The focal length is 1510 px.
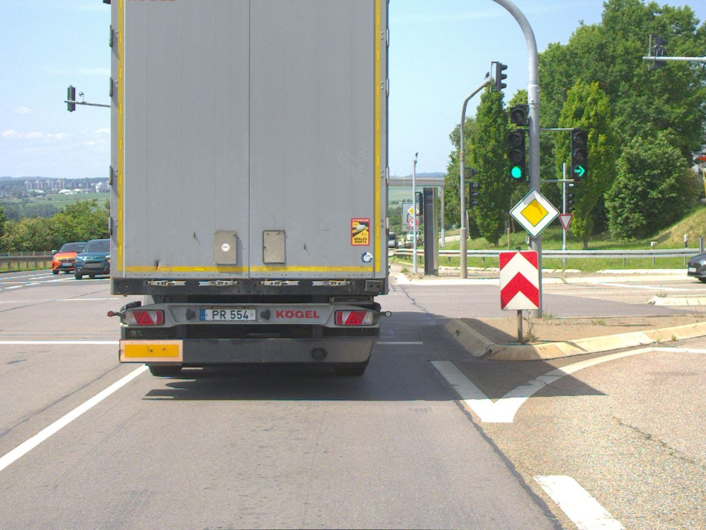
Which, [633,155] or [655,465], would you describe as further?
[633,155]

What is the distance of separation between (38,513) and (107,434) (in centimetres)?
331

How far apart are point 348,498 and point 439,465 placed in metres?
1.41

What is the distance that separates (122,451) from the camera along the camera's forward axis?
34.8ft

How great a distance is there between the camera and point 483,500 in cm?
881

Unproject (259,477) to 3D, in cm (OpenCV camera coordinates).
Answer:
(-59, 133, 957)

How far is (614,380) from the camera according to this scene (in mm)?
16645

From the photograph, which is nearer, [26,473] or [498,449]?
[26,473]

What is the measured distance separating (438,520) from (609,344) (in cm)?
1257

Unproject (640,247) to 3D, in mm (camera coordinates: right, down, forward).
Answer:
(12940, -790, 68304)

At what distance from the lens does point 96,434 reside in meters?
11.5

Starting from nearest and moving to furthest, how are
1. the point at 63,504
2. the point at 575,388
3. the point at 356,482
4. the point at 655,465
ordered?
1. the point at 63,504
2. the point at 356,482
3. the point at 655,465
4. the point at 575,388

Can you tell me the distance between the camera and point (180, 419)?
12902mm

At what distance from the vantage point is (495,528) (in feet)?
26.2

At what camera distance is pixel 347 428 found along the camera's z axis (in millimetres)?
12109

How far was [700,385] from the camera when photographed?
16168mm

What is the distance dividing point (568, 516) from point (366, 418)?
471cm

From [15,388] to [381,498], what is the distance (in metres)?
7.04

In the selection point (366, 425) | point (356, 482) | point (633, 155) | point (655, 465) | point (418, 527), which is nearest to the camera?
point (418, 527)

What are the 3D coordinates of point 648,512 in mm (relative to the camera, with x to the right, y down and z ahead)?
(1675, 1389, 8609)

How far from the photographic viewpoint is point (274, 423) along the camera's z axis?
12.6 metres

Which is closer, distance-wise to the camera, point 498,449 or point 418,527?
point 418,527

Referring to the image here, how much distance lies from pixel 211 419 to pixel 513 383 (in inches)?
169
